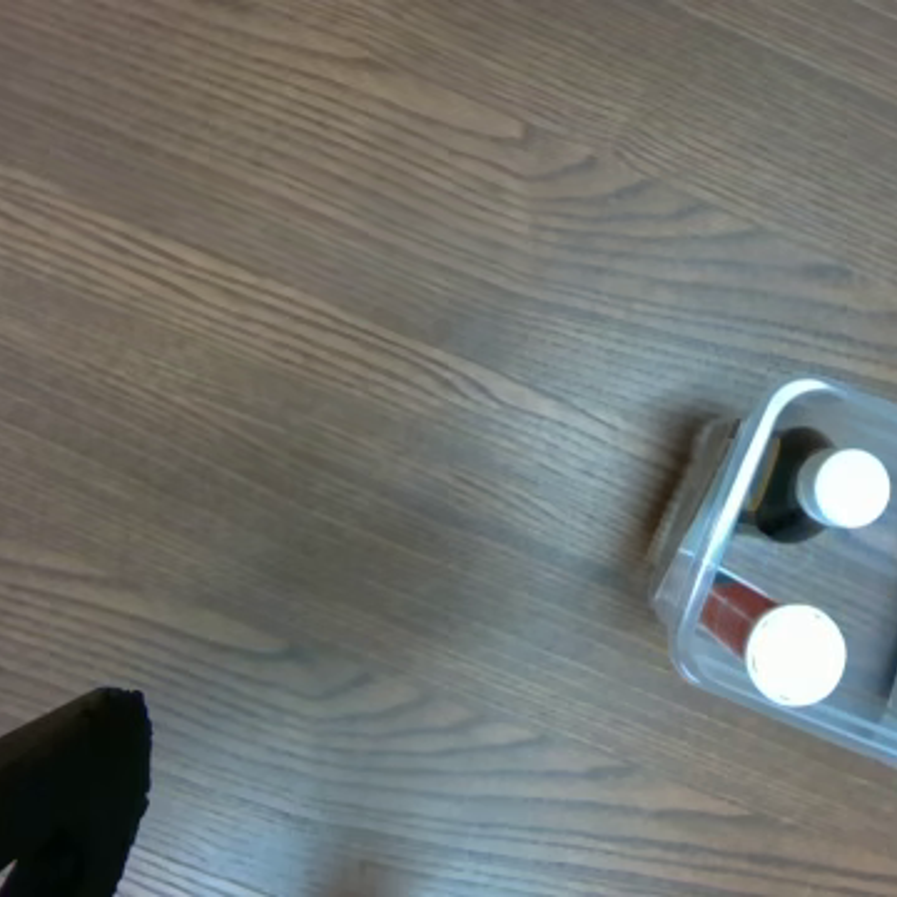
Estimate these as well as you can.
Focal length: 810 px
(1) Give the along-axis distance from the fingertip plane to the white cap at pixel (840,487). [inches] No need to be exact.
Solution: 8 in
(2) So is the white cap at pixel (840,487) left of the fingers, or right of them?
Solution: right
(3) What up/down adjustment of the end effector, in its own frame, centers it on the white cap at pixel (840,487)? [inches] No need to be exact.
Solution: down 3 in
